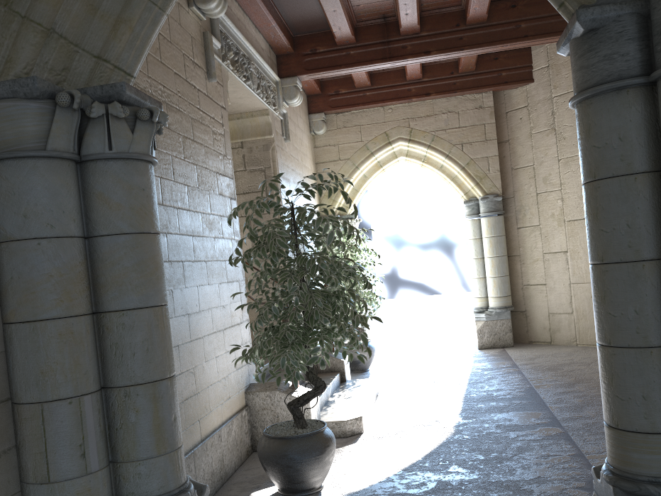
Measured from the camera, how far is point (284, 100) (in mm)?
6002

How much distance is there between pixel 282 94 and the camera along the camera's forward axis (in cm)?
598

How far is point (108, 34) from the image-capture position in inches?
76.7

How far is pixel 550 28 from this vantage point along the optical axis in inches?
222

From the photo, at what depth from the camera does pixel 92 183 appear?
6.29 ft

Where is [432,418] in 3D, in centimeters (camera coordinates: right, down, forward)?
(71, 119, 434)

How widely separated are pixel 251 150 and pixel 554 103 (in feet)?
11.3

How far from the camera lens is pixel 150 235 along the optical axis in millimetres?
1984

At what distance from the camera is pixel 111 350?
1901mm

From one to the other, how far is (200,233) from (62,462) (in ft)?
6.17

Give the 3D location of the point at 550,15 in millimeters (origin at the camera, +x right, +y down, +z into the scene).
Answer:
(1928, -2033, 5635)

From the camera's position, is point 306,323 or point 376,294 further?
point 376,294

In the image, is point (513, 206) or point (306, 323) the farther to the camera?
point (513, 206)

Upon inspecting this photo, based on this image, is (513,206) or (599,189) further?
(513,206)

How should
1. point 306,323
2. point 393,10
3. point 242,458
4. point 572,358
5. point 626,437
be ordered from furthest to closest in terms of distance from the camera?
1. point 572,358
2. point 393,10
3. point 242,458
4. point 306,323
5. point 626,437

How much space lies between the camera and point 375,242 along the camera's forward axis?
30.6 feet

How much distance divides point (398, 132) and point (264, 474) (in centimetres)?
489

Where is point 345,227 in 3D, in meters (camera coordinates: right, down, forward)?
(0.08, -0.11, 3.34)

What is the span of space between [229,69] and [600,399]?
3.47 m

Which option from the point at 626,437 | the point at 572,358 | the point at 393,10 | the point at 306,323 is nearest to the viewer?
the point at 626,437

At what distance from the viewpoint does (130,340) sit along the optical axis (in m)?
1.91

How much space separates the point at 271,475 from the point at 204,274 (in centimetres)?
114

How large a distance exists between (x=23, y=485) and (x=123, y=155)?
1008mm
